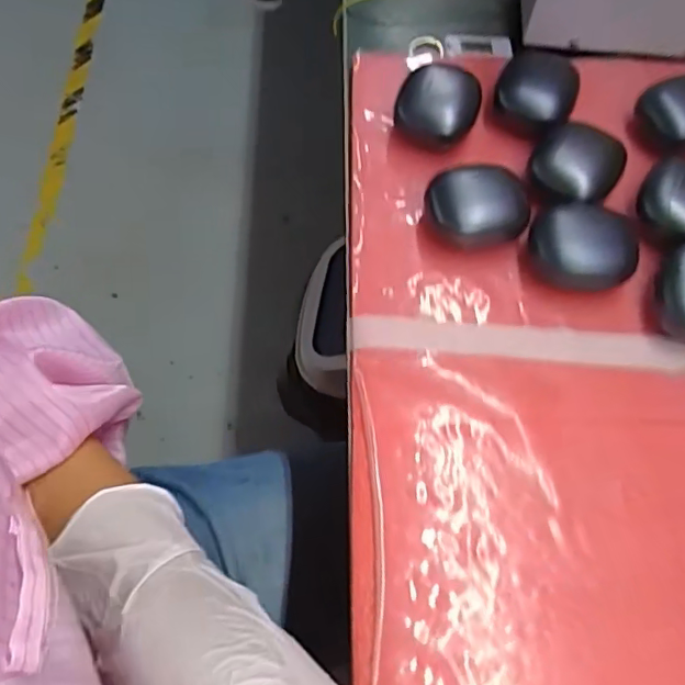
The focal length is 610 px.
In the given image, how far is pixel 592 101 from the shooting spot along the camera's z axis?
394mm

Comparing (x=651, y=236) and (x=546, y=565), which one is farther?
(x=651, y=236)

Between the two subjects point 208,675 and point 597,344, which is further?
point 597,344

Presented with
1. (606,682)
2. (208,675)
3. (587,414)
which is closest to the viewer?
(208,675)

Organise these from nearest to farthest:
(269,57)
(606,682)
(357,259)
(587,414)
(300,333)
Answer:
(606,682)
(587,414)
(357,259)
(300,333)
(269,57)

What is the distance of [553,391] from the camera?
0.32 meters

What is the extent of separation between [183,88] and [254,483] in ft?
5.61

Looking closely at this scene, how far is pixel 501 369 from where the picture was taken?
12.73 inches

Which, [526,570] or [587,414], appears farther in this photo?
[587,414]

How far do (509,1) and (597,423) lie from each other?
344 mm

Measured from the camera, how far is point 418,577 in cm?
28.2

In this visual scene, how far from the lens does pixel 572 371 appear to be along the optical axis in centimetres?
32.5

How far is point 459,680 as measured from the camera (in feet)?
0.86

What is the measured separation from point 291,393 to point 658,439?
2.129 ft

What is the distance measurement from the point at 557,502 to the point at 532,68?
0.27 meters

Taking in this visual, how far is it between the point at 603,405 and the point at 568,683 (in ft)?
0.43

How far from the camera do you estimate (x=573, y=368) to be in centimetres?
32.6

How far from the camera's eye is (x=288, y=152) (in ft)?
5.76

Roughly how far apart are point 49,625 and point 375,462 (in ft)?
0.55

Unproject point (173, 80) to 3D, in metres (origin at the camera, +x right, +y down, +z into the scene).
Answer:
(-0.510, -0.793, 1.861)

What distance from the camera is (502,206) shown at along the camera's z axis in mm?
344

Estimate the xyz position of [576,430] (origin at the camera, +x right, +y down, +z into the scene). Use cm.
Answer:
(11.9, 4.5, 31.3)

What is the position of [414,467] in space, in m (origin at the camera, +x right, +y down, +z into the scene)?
(0.035, 0.061, 0.302)
